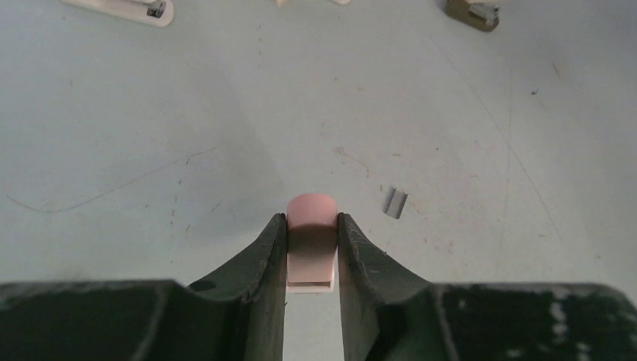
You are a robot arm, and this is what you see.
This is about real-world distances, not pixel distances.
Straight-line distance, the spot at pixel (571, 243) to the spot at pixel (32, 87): 0.523 m.
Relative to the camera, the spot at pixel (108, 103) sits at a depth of 0.293 m.
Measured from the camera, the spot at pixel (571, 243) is 0.329 m away.
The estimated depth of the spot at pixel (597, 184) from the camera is 0.352 m.
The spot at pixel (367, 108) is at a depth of 0.332 m.
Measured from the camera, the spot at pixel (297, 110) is 0.319 m away.
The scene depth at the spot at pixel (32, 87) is 0.286 m.
